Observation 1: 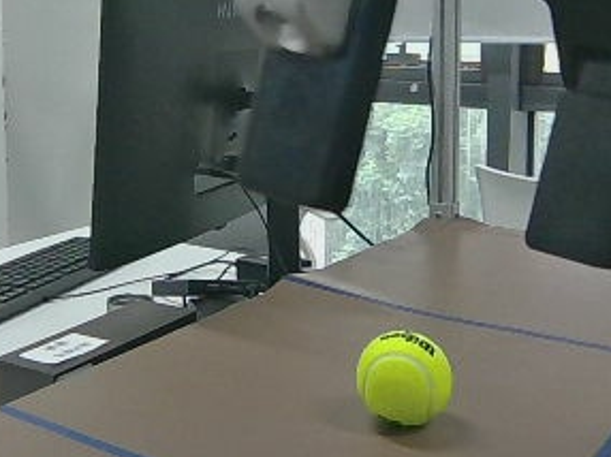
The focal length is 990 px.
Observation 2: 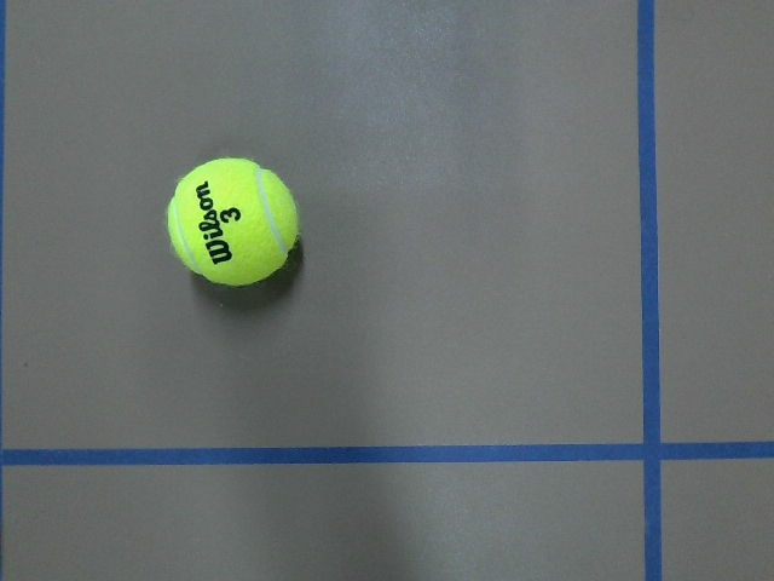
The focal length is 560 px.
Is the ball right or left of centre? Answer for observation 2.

left

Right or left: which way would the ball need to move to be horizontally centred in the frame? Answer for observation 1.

left

